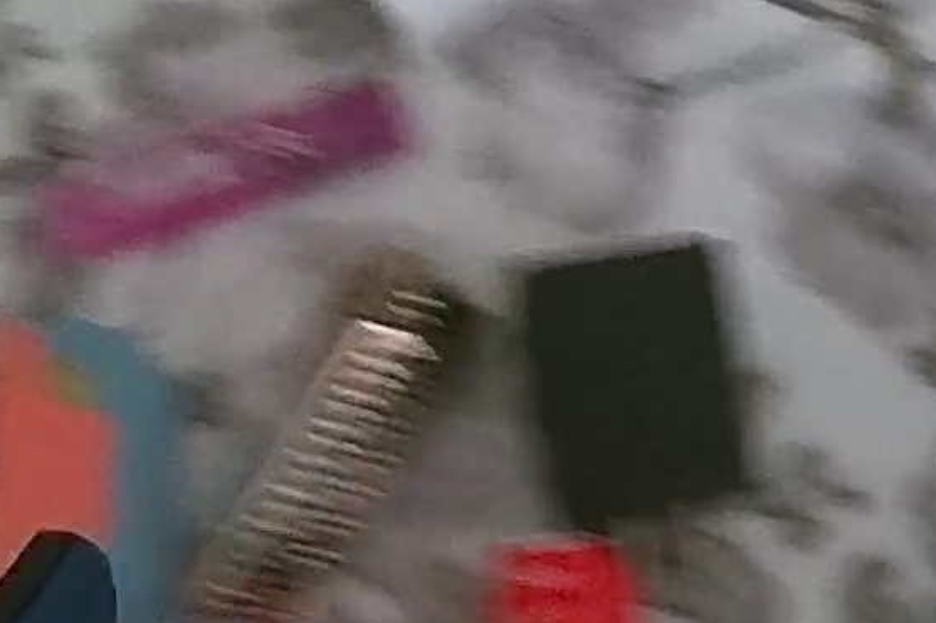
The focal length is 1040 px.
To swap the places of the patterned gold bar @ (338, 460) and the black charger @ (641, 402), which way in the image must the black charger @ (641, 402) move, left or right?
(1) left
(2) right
(1) left

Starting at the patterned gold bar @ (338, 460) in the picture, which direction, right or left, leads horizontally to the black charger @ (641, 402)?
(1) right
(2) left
(1) right

